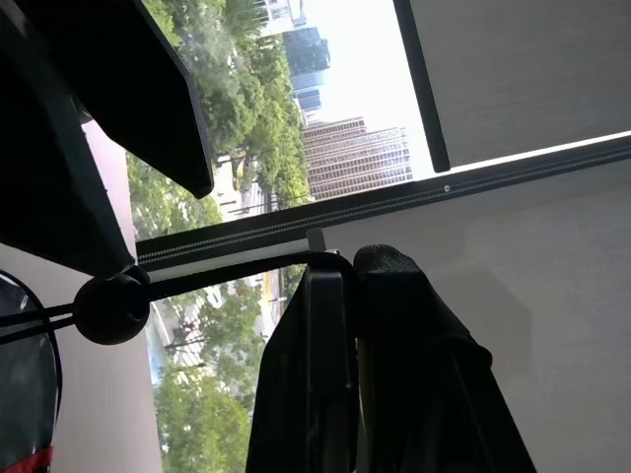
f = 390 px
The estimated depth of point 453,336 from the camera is 64 millimetres.
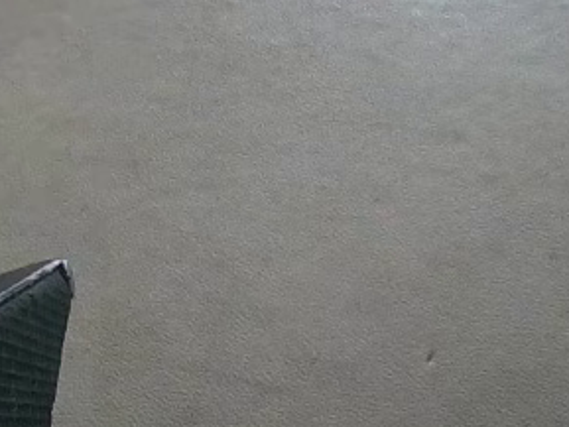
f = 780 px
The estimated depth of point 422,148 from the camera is 150 millimetres.
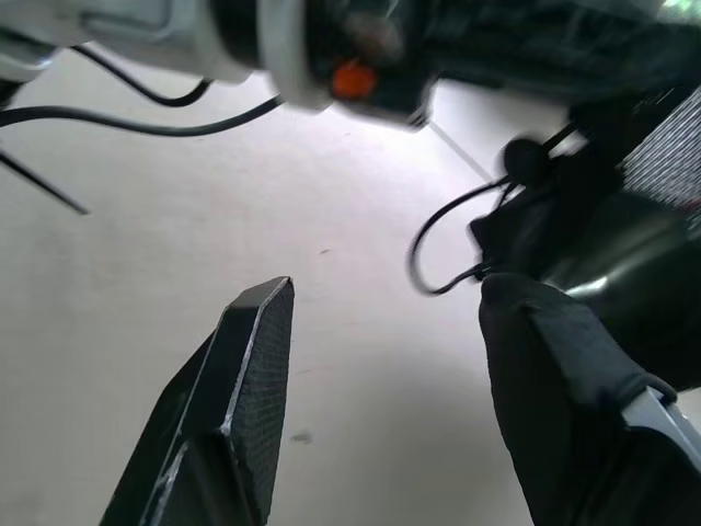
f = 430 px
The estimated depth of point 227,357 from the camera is 67 millimetres.
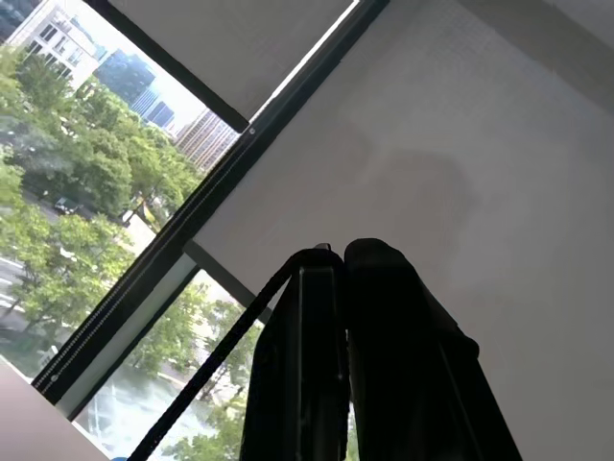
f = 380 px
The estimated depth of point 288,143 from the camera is 607 millimetres.
